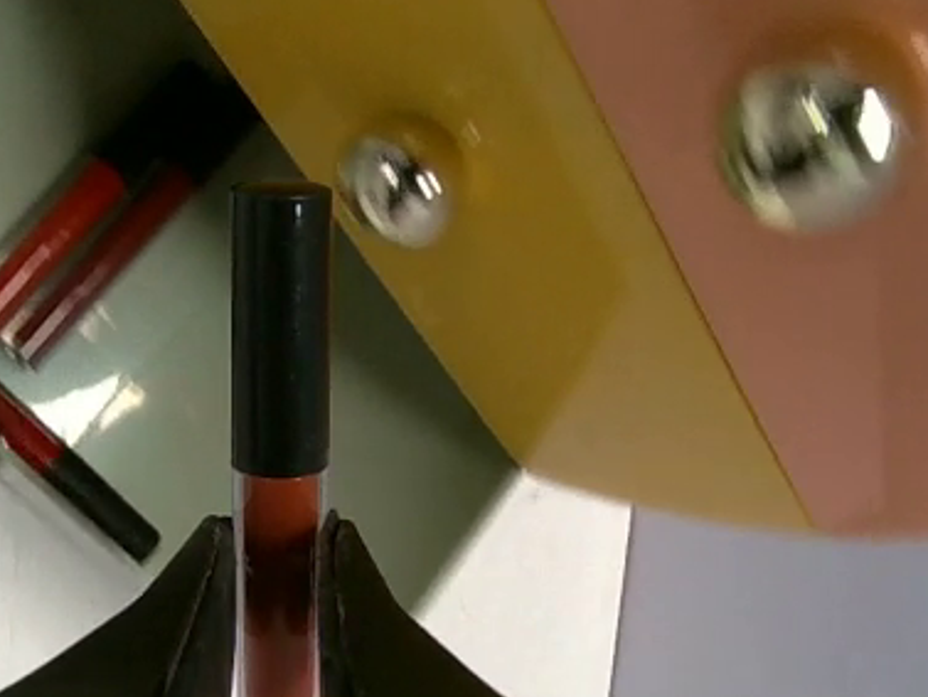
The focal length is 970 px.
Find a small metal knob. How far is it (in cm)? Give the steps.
Position in the image: (816, 136)
Opposite edges: (814, 62), (814, 232)
Apparent size = 232 - 62 = 170 px
Actual size ≈ 2.0 cm
Distance from the camera = focal length × actual size / apparent size = 970 × 2.0 / 170 = 11.4 cm
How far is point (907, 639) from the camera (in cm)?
34.8
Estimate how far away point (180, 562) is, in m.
0.122
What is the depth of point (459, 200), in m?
0.173
